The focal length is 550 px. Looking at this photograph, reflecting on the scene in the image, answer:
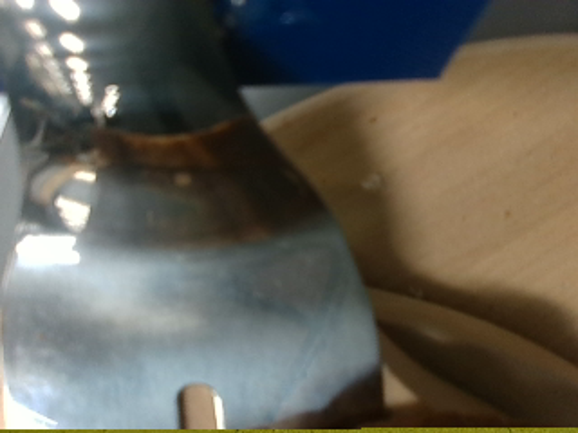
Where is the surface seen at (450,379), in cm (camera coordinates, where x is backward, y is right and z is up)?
(-7.8, 2.1, -2.3)

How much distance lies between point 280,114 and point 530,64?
0.128 ft

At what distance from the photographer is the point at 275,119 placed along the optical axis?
87 millimetres

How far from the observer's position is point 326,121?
0.087m

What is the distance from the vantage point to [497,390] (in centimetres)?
7.9

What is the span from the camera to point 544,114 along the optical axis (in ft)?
0.284

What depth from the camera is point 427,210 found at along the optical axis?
0.090 meters

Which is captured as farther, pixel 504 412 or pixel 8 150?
pixel 8 150

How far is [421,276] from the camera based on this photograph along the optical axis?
0.092 metres

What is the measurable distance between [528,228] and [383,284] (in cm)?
2.5

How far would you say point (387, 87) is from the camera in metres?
0.087

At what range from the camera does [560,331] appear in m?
0.094

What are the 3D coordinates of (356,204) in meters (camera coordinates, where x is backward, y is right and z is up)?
(-0.090, 0.010, 0.002)

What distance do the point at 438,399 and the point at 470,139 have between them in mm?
41

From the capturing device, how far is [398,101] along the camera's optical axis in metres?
0.087

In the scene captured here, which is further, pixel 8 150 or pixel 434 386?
pixel 8 150

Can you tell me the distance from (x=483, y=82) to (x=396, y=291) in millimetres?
36

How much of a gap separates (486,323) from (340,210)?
0.029 meters

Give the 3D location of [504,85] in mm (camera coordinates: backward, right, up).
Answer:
(-86, 32, 20)

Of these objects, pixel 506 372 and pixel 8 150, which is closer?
pixel 506 372

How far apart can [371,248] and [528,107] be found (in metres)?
0.033
